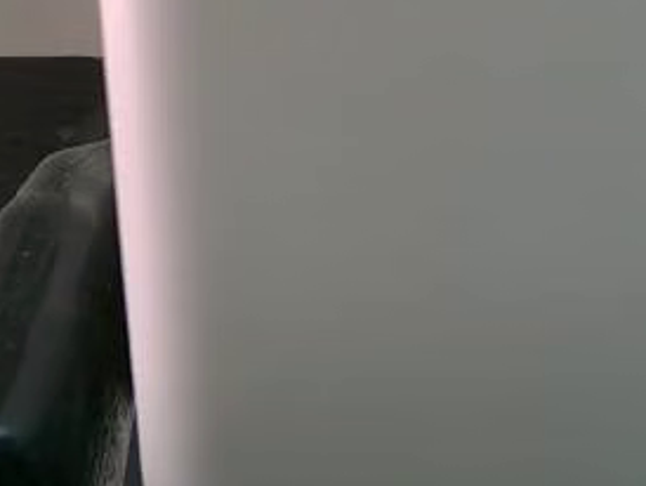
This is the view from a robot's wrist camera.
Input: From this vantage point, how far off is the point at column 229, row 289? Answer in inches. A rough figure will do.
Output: 2 inches
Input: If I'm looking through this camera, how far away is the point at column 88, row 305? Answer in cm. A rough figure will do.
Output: 7 centimetres
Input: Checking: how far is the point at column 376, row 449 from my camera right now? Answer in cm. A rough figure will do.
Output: 6 centimetres
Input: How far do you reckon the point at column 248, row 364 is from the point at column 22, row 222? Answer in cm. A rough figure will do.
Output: 2 centimetres
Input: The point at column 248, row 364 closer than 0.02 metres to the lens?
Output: No
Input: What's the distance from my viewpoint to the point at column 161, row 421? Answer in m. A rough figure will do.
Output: 0.06 metres
